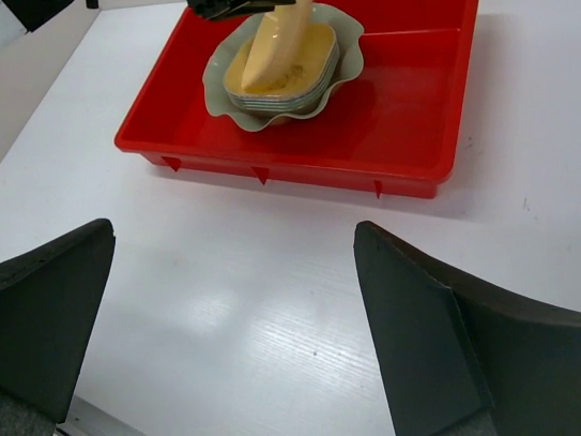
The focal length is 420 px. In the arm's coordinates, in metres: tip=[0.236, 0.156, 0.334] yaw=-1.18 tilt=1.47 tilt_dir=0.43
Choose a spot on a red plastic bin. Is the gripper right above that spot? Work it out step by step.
Red plastic bin: pixel (384, 135)
Where the gripper would land: (378, 369)
Offset right in the picture ≈ 0.052 m
Offset up in the picture ≈ 0.259 m
Picture right, in the arm's axes = (cos(yaw), sin(yaw)) = (cos(-1.18), sin(-1.18)) = (0.381, -0.925)
Picture up, in the arm's axes = (-sin(yaw), cos(yaw)) = (0.925, 0.381)
Move = offset right · picture right + offset up · picture up = 0.052 · (0.381, -0.925) + 0.259 · (0.925, 0.381) = (0.259, 0.051) m
Target = tip + move = (0.236, 0.156) + (0.259, 0.051) = (0.495, 0.207) m
Length of the move = √(0.259² + 0.051²) = 0.264 m
Lined up (within 0.02 m)? 0.264 ≥ 0.02, so no
